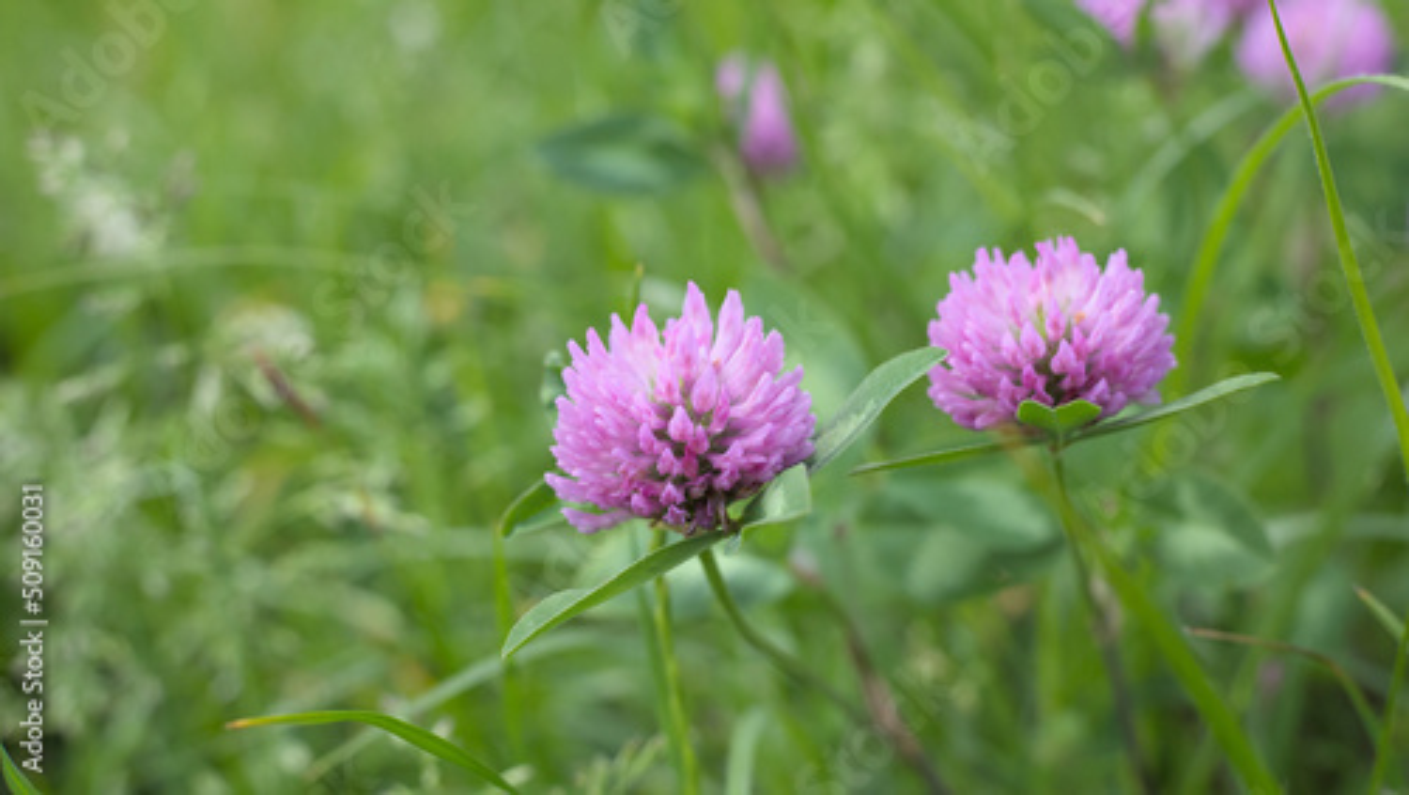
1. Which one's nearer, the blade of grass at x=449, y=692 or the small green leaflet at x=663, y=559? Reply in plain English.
Of the blade of grass at x=449, y=692 and the small green leaflet at x=663, y=559, the shallower in depth is the small green leaflet.
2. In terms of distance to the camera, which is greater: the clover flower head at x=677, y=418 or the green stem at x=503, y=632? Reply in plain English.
Between the clover flower head at x=677, y=418 and the green stem at x=503, y=632, the more distant from the lens is the green stem.
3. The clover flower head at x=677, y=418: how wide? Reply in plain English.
Width-wise, the clover flower head at x=677, y=418 comes in at 2.8 cm.
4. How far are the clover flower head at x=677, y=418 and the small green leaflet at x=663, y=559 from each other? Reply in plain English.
A straight line from the clover flower head at x=677, y=418 to the small green leaflet at x=663, y=559 would be 1.6 cm long.
